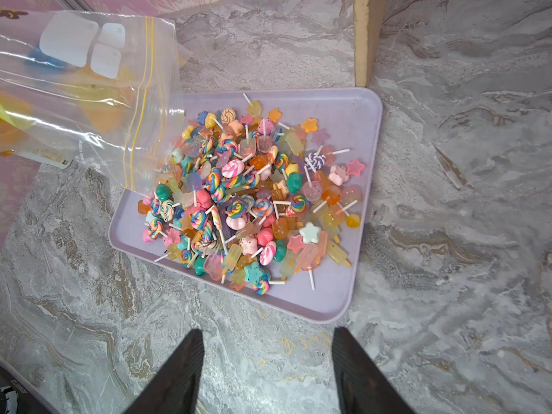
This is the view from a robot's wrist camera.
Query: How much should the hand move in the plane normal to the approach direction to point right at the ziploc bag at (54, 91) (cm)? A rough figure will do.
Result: Left 17cm / up 8cm.
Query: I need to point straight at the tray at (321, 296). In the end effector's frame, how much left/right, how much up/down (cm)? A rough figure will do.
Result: Right 6cm / down 11cm.
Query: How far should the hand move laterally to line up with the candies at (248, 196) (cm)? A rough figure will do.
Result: Left 2cm.
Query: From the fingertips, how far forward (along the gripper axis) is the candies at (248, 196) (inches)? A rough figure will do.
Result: 8in.
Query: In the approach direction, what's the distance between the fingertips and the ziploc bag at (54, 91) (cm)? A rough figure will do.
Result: 14cm.
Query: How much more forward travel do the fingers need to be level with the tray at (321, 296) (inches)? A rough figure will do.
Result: 5in.
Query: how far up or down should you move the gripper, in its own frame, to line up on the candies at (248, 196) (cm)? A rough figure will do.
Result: Down 3cm.
